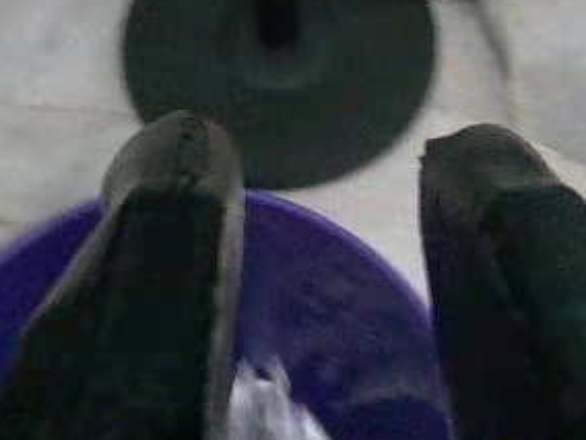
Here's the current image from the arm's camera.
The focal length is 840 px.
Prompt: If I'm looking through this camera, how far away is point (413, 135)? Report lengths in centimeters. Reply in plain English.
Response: From the lens, point (413, 135) is about 73.4 cm away.

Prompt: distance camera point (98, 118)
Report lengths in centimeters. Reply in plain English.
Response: The camera is separated from point (98, 118) by 75.1 cm.

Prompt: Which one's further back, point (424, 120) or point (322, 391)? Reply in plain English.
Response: Of point (424, 120) and point (322, 391), the one with the larger depth is point (424, 120).

